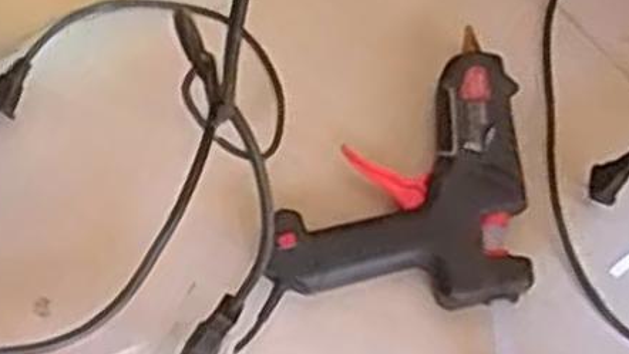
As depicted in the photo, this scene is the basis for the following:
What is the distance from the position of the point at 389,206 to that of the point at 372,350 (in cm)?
9.0

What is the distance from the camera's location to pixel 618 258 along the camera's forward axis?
693 millimetres

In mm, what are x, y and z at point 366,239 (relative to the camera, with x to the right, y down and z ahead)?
(31, 38, 658)

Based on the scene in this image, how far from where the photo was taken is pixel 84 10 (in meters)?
0.70

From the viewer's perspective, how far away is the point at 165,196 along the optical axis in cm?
69.0

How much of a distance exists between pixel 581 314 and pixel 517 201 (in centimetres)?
8.6

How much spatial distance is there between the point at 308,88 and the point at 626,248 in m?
0.23

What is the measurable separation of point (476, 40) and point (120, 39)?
0.23 metres

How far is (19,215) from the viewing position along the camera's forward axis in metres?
0.68

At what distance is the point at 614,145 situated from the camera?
2.331ft

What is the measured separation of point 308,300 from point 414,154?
0.12 m

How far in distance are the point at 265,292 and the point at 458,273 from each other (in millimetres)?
118

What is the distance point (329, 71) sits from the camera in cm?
72.8

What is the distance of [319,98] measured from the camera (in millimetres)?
720

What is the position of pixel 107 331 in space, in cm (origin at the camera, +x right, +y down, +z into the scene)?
(-12.4, 9.3, 64.2)

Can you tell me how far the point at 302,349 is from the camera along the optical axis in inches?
25.90

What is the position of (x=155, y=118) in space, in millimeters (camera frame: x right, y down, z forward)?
(-103, -38, 700)

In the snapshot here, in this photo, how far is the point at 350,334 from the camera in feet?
2.17
